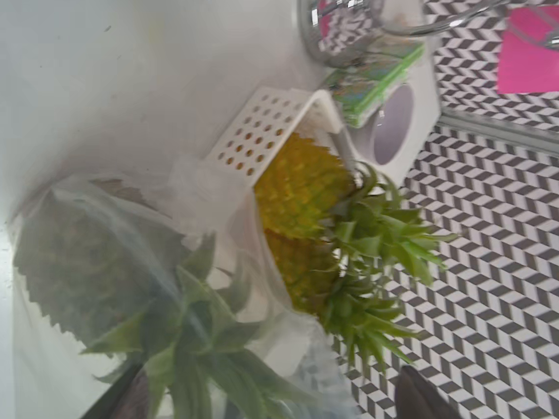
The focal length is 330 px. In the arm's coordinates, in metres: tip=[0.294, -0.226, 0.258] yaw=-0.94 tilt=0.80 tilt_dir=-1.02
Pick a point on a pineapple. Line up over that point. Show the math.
Pineapple: at (305, 181)
Where the gripper would land: (12, 134)
Gap right in the image ≈ 0.186 m
Gap up in the image ≈ -0.063 m
Image right, in the arm's axes = (cos(yaw), sin(yaw)) = (cos(-0.94), sin(-0.94)) = (0.590, -0.808)
Image up, in the arm's axes = (-sin(yaw), cos(yaw)) = (0.808, 0.590)
Move = gap right × image right + gap up × image up = 0.186 × (0.590, -0.808) + (-0.063) × (0.808, 0.590) = (0.059, -0.187) m
New position = tip + move = (0.294, -0.226) + (0.059, -0.187) = (0.353, -0.413) m
Length of the move = √(0.059² + (-0.187)²) = 0.196 m
Lined up before moving (within 0.02 m)? 0.196 ≥ 0.02, so no
